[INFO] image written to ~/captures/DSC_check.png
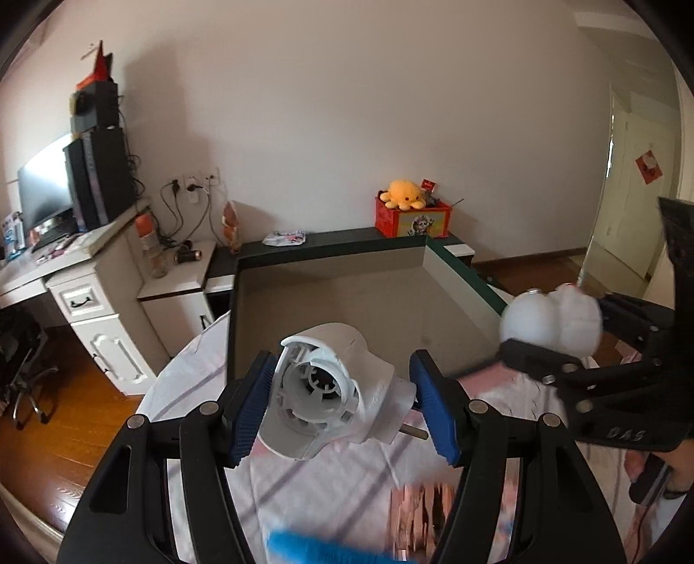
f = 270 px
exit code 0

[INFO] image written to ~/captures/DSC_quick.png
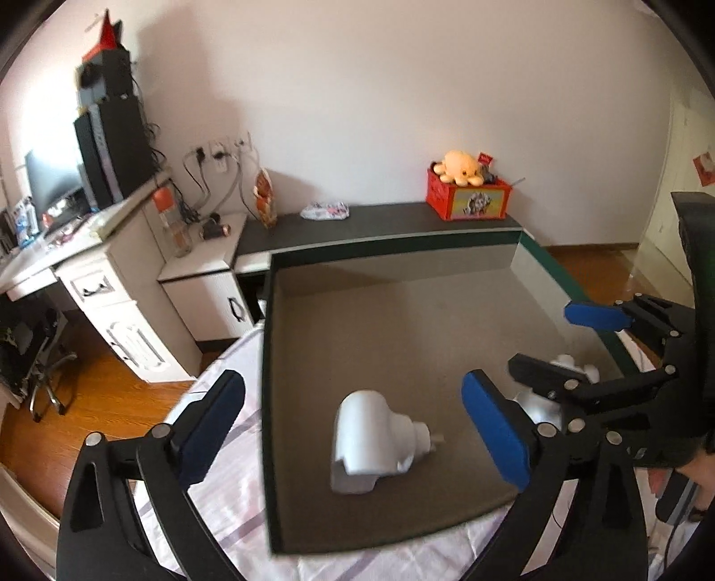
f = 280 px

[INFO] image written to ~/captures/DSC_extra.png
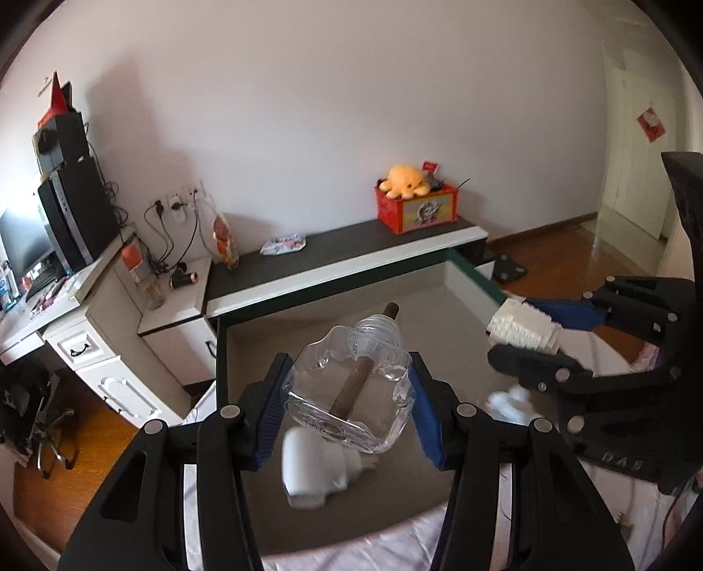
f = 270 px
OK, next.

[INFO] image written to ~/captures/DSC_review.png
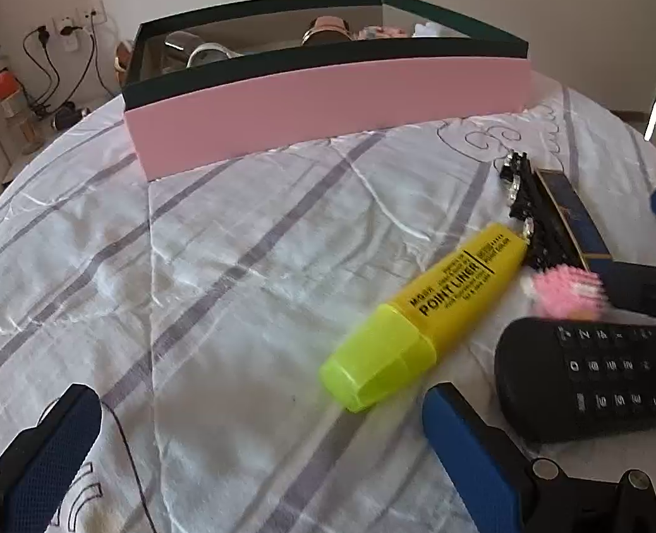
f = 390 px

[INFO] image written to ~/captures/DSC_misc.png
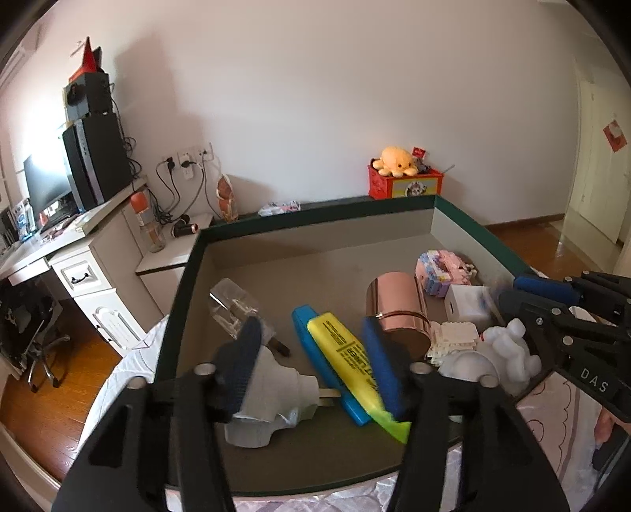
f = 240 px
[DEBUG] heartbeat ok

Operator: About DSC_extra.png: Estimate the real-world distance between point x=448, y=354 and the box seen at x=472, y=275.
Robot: 9.2 cm.
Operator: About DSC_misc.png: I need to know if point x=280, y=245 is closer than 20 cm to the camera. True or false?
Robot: False.
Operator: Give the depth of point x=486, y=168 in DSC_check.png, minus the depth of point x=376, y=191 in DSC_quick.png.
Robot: 19.2 cm.
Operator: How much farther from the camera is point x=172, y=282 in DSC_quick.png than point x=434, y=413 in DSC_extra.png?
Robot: 74.7 cm.
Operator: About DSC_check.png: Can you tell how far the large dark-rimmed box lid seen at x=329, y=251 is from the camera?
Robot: 36.0 cm.
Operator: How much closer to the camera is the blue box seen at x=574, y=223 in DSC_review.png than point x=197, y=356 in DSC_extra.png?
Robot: 77.2 cm.
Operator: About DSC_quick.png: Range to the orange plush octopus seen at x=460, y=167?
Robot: 91.5 cm.
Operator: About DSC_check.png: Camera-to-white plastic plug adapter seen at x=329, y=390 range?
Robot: 10.6 cm.
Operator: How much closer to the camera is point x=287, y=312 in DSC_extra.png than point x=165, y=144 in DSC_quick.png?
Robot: 52.6 cm.
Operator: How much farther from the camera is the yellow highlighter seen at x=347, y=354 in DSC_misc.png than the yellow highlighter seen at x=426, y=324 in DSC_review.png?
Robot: 2.1 cm.
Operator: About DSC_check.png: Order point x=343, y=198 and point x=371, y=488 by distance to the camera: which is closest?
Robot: Point x=371, y=488.
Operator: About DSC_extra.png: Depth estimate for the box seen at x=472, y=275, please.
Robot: 27.8 cm.
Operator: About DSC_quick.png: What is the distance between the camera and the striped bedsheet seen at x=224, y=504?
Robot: 13.1 cm.
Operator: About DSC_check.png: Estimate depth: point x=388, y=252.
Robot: 38.3 cm.
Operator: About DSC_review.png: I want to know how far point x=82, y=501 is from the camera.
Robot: 8.4 cm.
